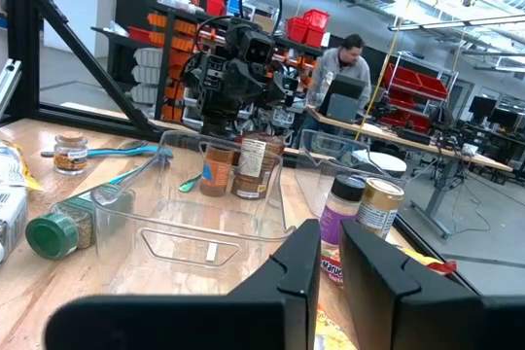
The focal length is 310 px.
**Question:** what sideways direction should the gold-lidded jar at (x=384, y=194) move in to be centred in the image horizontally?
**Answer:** left

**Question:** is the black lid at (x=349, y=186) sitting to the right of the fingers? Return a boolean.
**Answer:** true

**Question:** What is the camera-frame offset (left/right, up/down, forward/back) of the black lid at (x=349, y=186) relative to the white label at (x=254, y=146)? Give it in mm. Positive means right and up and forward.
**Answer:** [142, -63, -103]

